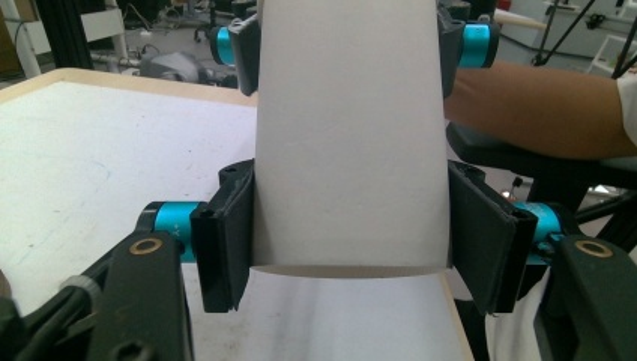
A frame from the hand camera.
What is the depth value of the cup at [346, 151]? Answer: The camera is 86 mm from the cup at [346, 151].
What is the depth value of the spot at [23, 51]? Answer: The camera is 1683 mm from the spot at [23, 51].
What is the depth value of the spot at [26, 109]? Answer: The camera is 399 mm from the spot at [26, 109].
What is the depth value of the spot at [163, 44]? Answer: The camera is 2923 mm from the spot at [163, 44].
What is the depth value of the spot at [323, 313]? Answer: The camera is 219 mm from the spot at [323, 313].
What is the depth value of the spot at [493, 127]? Answer: The camera is 322 mm from the spot at [493, 127].
Which is farther out, the spot at [328, 218] or the spot at [502, 116]? Answer: The spot at [502, 116] is farther.
